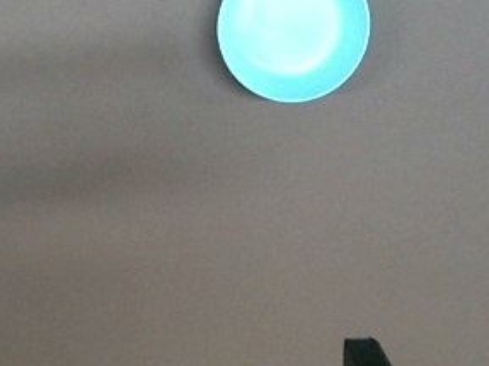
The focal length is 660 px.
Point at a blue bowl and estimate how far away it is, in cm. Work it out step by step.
Location: (293, 28)
Edge pixels: (218, 26), (370, 26)
Span in pixels = 370 − 218 = 152 px
Physical span ≈ 12.2 cm
Distance = focal length × physical span ÷ span in pixels = 660 × 12.2 ÷ 152 = 53.0 cm
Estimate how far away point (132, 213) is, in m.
0.600
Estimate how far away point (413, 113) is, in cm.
57.4
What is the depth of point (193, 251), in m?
0.607
